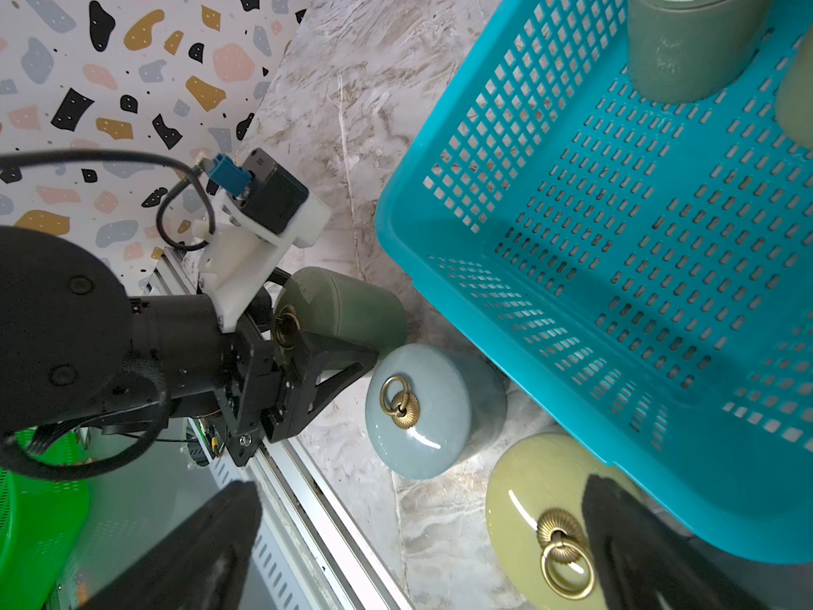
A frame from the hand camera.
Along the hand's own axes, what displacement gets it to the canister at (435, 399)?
6 mm to the right / 59 mm down / 104 mm forward
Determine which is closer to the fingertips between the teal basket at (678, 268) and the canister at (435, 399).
canister
